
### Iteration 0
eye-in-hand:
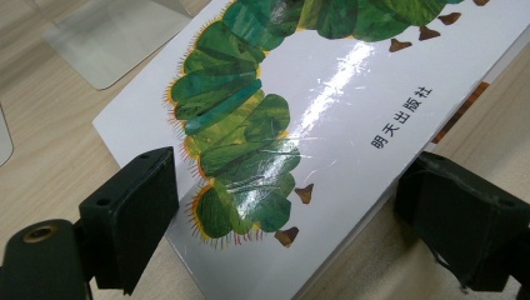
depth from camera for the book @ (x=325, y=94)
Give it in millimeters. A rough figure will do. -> 96 millimeters
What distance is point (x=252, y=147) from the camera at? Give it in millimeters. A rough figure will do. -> 94 millimeters
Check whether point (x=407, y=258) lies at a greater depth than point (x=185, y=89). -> Nope

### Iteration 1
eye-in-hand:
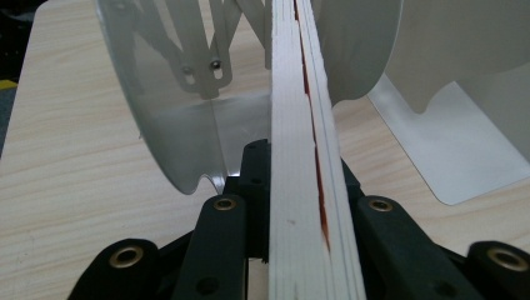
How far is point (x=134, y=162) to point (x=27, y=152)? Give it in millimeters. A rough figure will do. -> 88 millimeters
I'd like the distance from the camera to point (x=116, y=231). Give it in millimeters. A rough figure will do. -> 185 millimeters
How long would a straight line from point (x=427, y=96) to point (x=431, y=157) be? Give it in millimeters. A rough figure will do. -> 50 millimeters
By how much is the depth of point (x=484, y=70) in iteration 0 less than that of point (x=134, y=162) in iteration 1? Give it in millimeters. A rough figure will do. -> 129 millimeters
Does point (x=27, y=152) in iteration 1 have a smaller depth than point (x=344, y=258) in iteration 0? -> Nope

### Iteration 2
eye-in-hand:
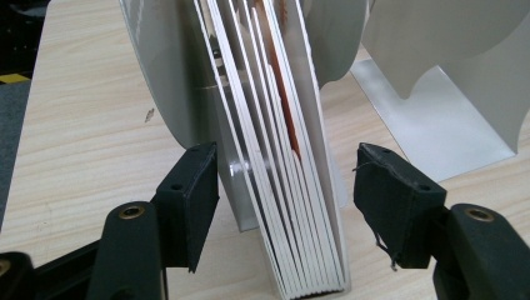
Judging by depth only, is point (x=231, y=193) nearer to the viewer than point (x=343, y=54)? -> Nope
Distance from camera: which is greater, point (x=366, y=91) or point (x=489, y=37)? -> Point (x=366, y=91)
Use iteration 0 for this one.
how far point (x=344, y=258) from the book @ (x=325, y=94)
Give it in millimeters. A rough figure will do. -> 59 millimeters
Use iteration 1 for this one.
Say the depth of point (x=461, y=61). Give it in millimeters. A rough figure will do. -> 162 millimeters
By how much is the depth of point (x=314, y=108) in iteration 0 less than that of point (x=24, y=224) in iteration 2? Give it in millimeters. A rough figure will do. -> 102 millimeters
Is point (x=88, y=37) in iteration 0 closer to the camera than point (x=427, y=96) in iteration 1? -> Nope
